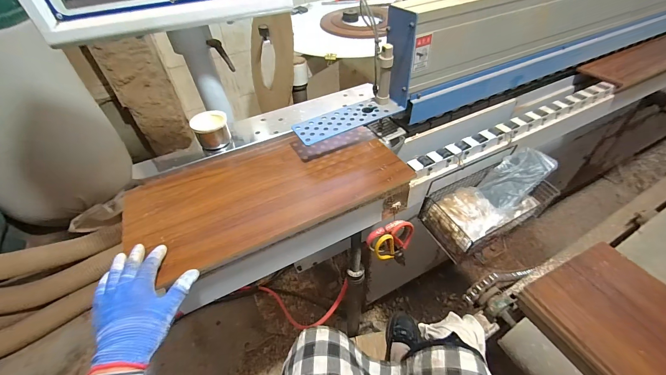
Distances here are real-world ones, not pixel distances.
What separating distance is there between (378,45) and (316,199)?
0.330m

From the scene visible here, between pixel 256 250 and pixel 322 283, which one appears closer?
pixel 256 250

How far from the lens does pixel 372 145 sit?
24.45 inches

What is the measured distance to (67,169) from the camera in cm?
140.6

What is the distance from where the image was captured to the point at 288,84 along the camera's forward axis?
107.3 centimetres

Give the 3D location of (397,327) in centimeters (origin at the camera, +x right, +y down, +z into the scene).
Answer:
(20.3, 43.8, 91.6)

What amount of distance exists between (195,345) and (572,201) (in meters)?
2.175

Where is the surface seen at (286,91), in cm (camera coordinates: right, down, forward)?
(-17.5, -35.9, 109.5)

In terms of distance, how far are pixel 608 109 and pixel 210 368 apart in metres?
1.642

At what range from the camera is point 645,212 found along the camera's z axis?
0.805 m

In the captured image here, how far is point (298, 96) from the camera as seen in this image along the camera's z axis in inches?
44.87

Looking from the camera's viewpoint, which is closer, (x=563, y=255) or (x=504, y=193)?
(x=504, y=193)

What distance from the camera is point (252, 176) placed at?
1.862 ft

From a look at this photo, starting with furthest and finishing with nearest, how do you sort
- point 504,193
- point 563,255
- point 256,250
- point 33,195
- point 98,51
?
1. point 98,51
2. point 33,195
3. point 563,255
4. point 504,193
5. point 256,250

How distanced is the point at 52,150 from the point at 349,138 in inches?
59.19

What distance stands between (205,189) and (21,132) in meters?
1.309

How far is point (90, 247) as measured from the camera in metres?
1.453

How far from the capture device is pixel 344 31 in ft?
3.941

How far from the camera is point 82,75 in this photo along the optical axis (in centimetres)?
162.4

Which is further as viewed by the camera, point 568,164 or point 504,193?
point 568,164

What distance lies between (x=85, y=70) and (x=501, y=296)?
222.6cm

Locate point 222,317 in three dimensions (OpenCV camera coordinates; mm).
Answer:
(-499, 585, 1309)

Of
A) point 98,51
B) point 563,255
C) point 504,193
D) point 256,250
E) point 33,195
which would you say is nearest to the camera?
point 256,250
